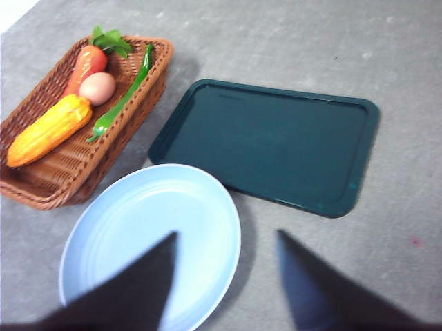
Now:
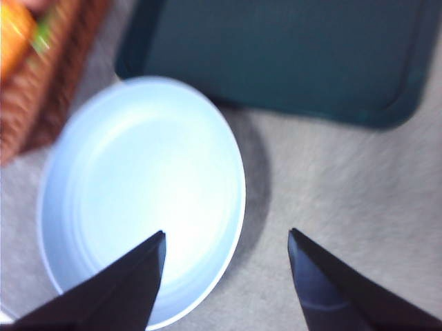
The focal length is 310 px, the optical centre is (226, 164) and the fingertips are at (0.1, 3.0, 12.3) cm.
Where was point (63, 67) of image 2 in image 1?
[112, 149]
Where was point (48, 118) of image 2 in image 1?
[89, 183]
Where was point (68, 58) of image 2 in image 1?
[117, 144]
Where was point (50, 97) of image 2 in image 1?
[97, 167]
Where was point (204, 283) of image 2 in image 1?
[202, 313]
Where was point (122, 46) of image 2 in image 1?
[158, 141]
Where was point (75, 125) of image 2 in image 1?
[112, 189]
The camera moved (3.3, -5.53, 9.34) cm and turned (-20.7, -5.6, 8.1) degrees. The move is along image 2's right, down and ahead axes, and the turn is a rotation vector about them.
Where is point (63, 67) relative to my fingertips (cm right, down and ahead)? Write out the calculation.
In image 1: (112, 149)
Lens distortion: small
Without the rotation = (112, 149) rotated by (20.7, 5.6, -8.1) degrees = (129, 48)
Disparity in x = 129 − 63 = 66 px
Pixels from centre = 129 − 226 = -97 px
Depth = (focal length × move right − pixels from centre × move ahead) / disparity = (310 × 3.3 − (-97) × 9.34) / 66 = (1023 − (-905.98)) / 66 = 1928.98 / 66 = 29.2 cm
Right of the camera ≈ -15.2 cm
Down from the camera ≈ -9.0 cm
Offset = (right, down, depth) − fingertips = (-15.2, -9.0, 29.2) − (0.1, 3.0, 12.3) = (-15.3, -12.0, 16.9) cm
Between the fingers? no
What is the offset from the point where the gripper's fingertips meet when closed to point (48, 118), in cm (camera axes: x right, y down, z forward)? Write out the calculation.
In image 1: (89, 183)
Lens distortion: small
Without the rotation = (89, 183) rotated by (20.7, 5.6, -8.1) degrees = (116, 87)
Disparity in x = 116 − 48 = 68 px
Pixels from centre = 116 − 226 = -110 px
Depth = (focal length × move right − pixels from centre × move ahead) / disparity = (310 × 3.3 − (-110) × 9.34) / 68 = (1023 − (-1027.4)) / 68 = 2050.4 / 68 = 30.2 cm
Right of the camera ≈ -17.2 cm
Down from the camera ≈ -4.4 cm
Offset = (right, down, depth) − fingertips = (-17.2, -4.4, 30.2) − (0.1, 3.0, 12.3) = (-17.3, -7.4, 17.9) cm
Between the fingers? no
